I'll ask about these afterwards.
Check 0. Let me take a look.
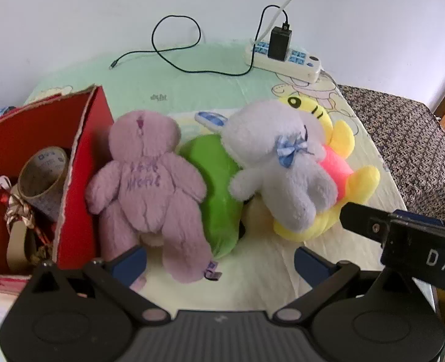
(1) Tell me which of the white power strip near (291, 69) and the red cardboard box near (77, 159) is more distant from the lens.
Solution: the white power strip
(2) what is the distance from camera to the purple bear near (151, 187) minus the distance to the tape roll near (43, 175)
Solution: about -9.0 cm
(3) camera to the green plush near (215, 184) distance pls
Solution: about 21.2 cm
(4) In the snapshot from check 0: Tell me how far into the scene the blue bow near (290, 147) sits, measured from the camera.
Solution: about 18.6 cm
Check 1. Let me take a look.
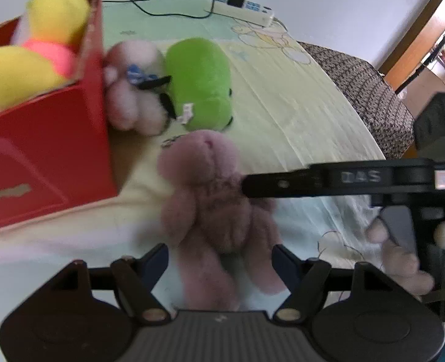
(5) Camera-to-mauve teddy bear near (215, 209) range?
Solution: about 17.4 cm
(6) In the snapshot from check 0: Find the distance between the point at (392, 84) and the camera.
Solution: about 66.6 cm
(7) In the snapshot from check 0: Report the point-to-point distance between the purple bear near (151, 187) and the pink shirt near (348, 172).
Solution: about 19.6 cm
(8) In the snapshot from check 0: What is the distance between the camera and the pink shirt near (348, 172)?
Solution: about 21.8 cm
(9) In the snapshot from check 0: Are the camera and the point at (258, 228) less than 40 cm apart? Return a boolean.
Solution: true
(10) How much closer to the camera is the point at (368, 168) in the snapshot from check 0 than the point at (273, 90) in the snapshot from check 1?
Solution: 12.9 cm
